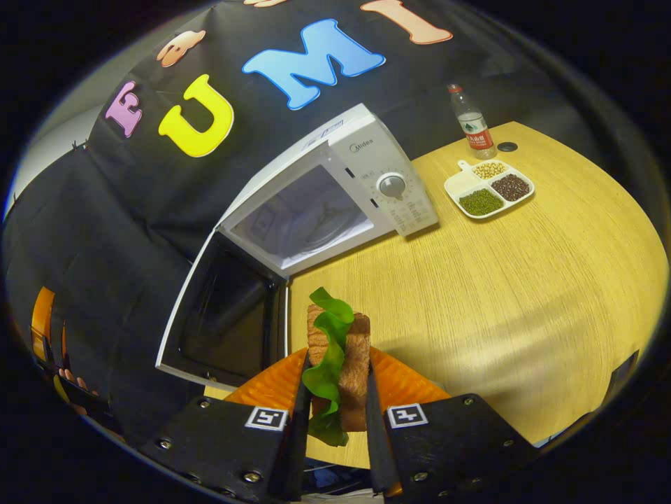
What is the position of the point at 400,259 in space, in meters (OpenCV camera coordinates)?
(0.116, 0.015, 0.389)

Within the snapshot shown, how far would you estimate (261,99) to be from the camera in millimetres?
487

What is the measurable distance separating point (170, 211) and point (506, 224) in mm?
1145

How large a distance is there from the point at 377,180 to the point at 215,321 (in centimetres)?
35.1

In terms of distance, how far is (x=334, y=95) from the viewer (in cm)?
48.1

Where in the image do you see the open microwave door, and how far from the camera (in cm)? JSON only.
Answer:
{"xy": [226, 318], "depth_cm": 32.0}

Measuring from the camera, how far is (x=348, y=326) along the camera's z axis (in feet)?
0.421

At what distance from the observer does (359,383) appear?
10.3 centimetres

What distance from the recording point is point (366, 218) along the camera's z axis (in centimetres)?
45.2

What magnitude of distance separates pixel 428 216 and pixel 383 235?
11.4cm

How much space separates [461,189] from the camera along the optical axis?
389 millimetres

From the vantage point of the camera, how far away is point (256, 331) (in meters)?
0.357

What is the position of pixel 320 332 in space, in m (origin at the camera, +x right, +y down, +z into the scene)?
(-0.009, 0.057, 0.132)

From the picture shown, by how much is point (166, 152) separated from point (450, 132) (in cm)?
98.5

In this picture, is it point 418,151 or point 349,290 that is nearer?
point 349,290

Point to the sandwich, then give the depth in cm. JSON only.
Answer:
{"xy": [337, 364], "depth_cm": 11.1}

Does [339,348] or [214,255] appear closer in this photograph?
[339,348]

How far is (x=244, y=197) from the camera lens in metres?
0.388

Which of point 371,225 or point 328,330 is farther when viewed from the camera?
point 371,225
